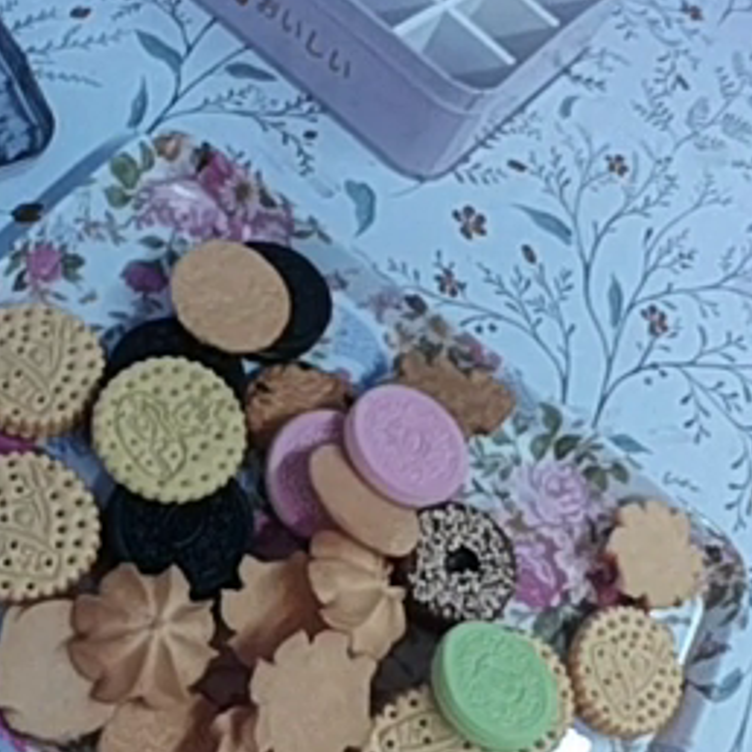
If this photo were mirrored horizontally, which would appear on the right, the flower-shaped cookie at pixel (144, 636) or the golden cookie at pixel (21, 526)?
The golden cookie.
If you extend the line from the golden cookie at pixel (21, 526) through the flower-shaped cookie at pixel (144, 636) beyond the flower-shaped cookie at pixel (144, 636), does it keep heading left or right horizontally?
Right.
